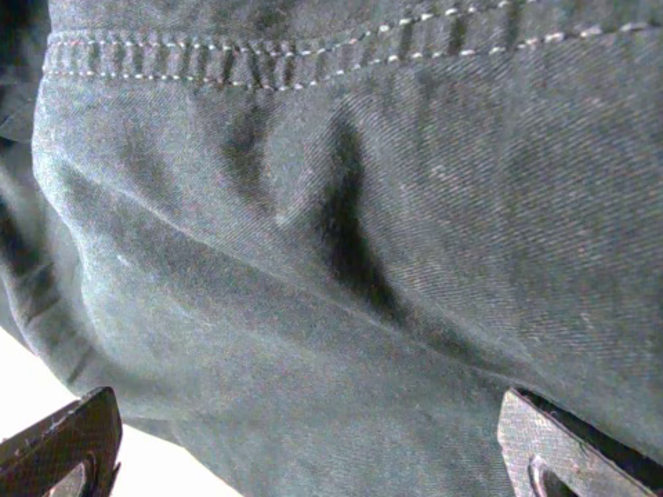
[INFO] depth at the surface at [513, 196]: 7.0 cm
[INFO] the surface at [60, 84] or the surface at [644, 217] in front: the surface at [644, 217]
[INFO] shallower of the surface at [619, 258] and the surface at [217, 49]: the surface at [619, 258]
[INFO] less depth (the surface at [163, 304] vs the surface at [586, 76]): the surface at [586, 76]
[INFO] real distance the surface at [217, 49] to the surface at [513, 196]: 6.7 cm
